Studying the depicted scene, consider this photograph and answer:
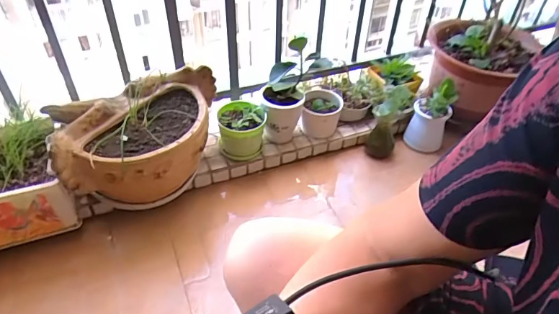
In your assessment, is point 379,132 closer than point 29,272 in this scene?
No

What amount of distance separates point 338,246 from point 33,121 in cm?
81.0

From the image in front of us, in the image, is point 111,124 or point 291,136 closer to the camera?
point 111,124

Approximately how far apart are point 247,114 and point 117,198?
14.95 inches

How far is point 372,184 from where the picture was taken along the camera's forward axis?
3.812ft

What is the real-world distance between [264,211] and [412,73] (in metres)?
0.639

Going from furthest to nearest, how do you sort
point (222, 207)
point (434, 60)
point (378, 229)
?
1. point (434, 60)
2. point (222, 207)
3. point (378, 229)

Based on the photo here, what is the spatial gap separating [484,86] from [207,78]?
2.541ft

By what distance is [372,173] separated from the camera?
118.1 centimetres

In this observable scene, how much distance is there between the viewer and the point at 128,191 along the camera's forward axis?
85.7 cm

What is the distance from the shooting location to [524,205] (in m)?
0.257

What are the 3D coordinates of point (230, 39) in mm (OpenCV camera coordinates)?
(-111, -264, 911)

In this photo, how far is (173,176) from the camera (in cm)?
87.9

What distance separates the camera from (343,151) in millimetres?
1215

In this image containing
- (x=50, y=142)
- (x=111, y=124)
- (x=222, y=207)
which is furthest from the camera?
(x=222, y=207)

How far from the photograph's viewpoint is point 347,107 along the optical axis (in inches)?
46.88

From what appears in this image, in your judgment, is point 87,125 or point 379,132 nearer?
point 87,125

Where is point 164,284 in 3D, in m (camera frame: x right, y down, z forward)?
(-0.243, 0.270, 0.855)

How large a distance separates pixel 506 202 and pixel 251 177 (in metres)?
0.890

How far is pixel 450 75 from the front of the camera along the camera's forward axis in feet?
3.778

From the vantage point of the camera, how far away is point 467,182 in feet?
0.912

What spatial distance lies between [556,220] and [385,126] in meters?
0.916

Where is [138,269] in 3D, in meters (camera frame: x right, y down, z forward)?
(-0.307, 0.246, 0.882)
